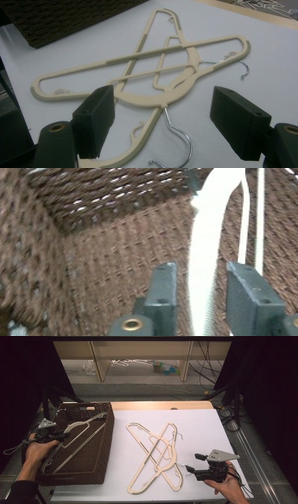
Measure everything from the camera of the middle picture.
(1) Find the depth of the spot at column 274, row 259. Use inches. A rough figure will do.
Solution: ~9 inches
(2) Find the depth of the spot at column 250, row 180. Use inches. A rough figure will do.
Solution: ~11 inches
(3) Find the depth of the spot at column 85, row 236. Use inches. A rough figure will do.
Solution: ~11 inches
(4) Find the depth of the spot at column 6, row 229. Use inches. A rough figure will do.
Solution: ~6 inches
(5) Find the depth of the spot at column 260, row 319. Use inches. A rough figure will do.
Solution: ~3 inches
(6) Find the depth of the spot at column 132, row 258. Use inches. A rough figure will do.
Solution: ~10 inches
